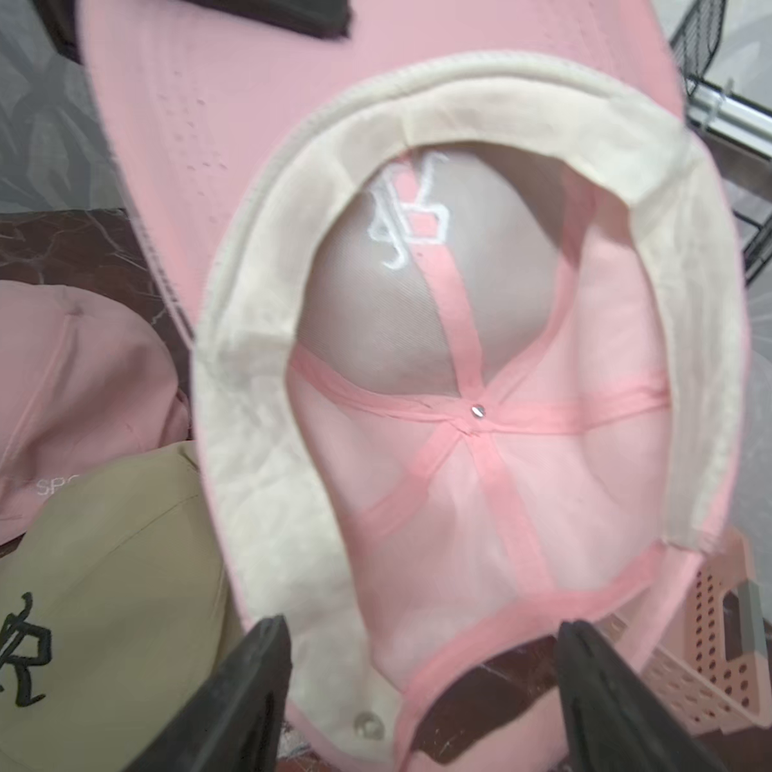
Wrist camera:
Nearest to the fingers out of the pink basket at (719, 663) and the pink cloth baseball cap at (436, 226)?
1: the pink basket
2: the pink cloth baseball cap
2
